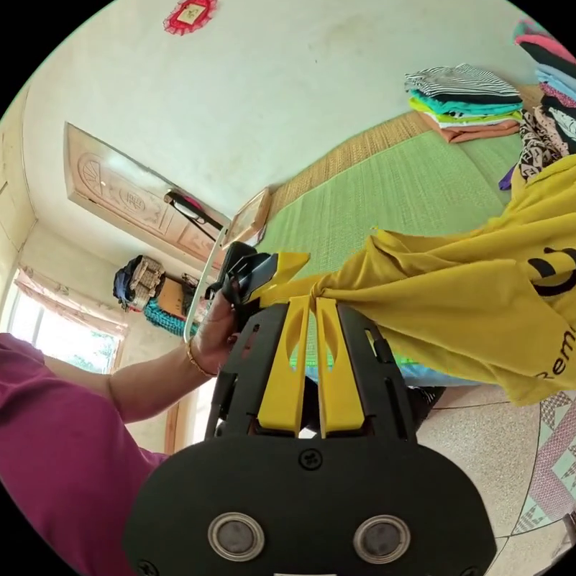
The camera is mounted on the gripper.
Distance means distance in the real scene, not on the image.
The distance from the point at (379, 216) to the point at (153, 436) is 152.6 inches.
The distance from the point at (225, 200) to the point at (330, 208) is 38.7 inches.
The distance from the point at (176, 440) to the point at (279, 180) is 144.7 inches.
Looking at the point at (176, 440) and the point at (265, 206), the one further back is the point at (176, 440).
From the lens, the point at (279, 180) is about 45.4 inches away.
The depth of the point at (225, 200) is 54.3 inches.
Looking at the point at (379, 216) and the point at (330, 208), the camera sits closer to the point at (379, 216).
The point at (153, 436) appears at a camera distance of 88.3 inches.
